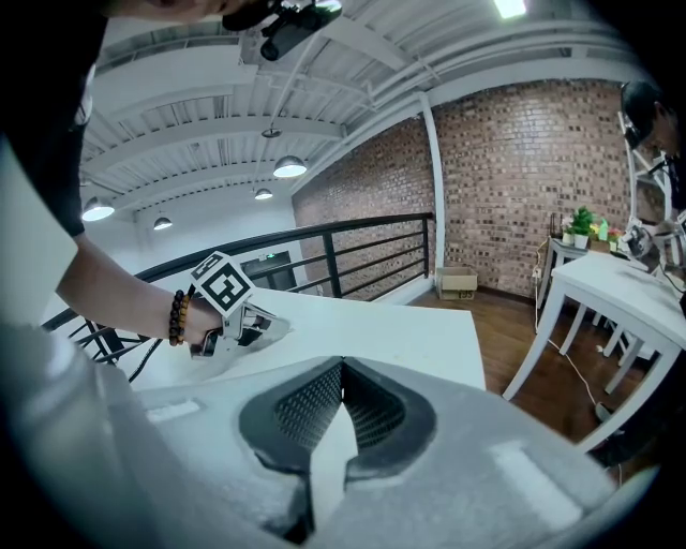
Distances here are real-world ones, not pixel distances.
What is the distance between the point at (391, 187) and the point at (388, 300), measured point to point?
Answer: 69.1 in
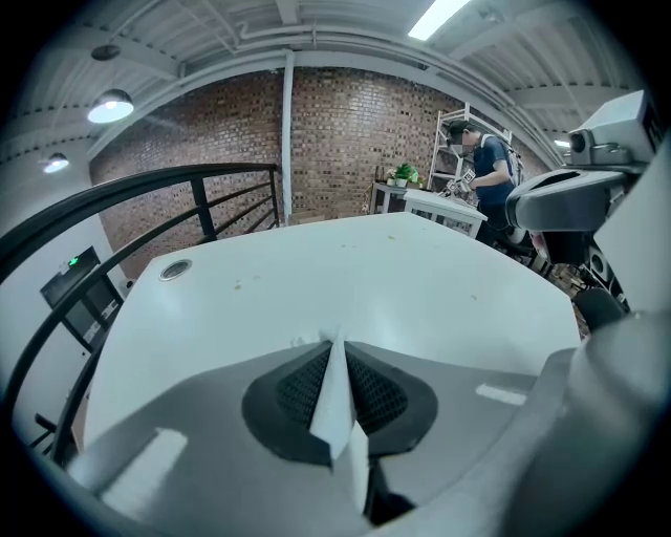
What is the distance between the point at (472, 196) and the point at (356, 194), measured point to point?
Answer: 81.9 in
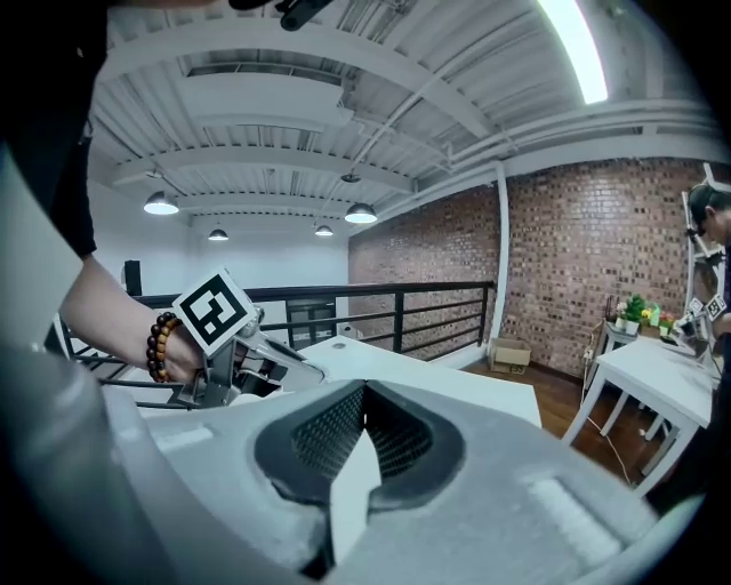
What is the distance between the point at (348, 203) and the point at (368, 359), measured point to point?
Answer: 181.3 in
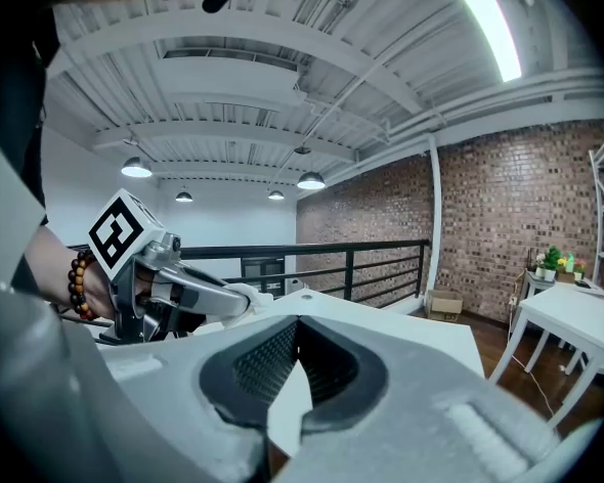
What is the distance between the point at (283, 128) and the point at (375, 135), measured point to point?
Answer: 63.0 in
